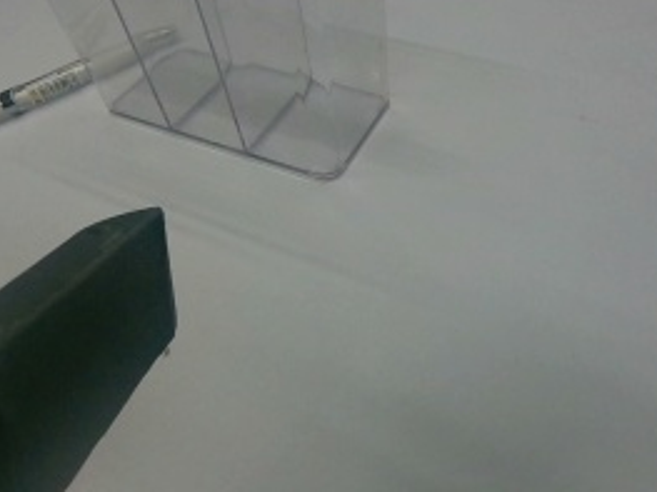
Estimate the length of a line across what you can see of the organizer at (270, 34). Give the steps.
Actual size: about 13.3 cm
Edge pixels: (68, 34), (383, 34)
Apparent size = 383 - 68 = 315 px
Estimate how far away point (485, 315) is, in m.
0.180
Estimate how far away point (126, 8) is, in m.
0.201
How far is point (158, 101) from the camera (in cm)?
23.6
